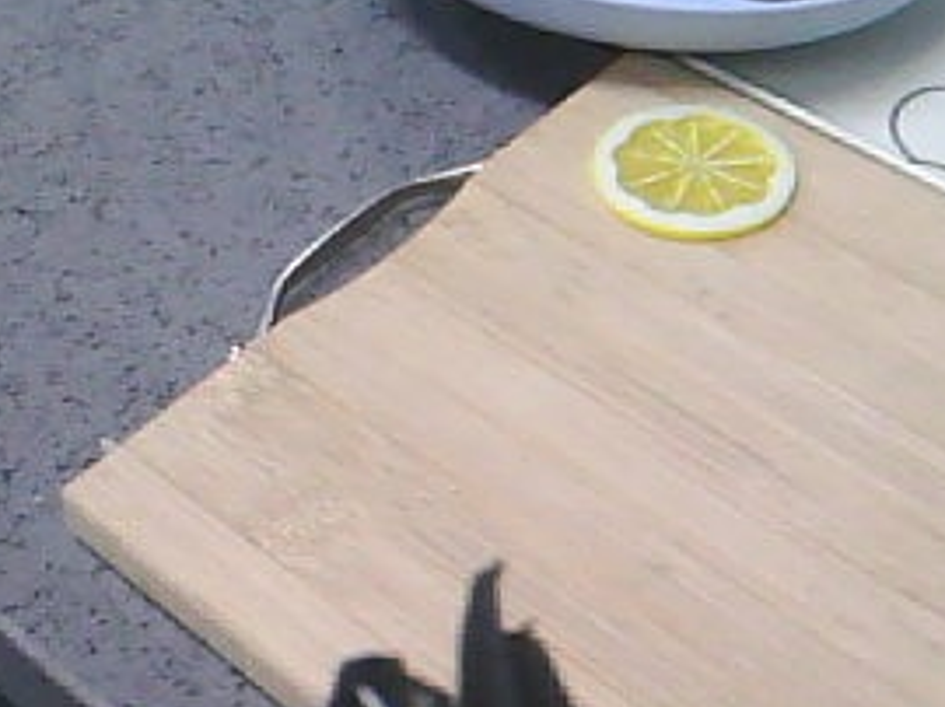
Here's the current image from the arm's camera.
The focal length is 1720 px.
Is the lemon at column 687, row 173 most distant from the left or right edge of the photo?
Left

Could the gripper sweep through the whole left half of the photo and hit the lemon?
No

